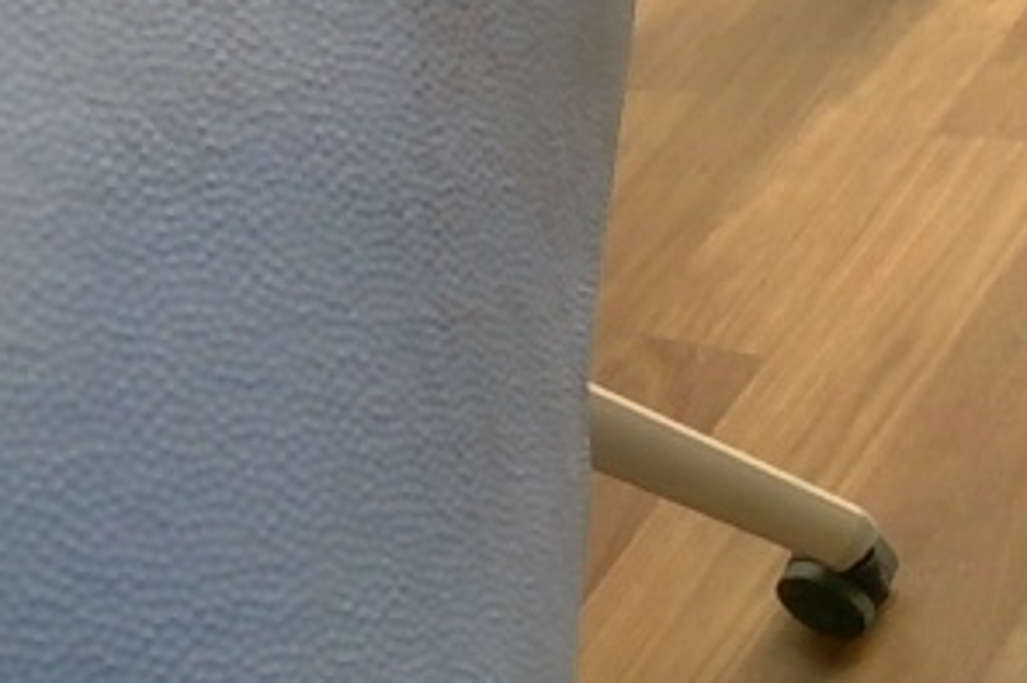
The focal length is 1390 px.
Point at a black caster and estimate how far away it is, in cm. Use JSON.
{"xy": [837, 601], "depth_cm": 69.1}
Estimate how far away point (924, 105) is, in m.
1.011
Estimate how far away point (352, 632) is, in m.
0.063
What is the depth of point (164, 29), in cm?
5.9
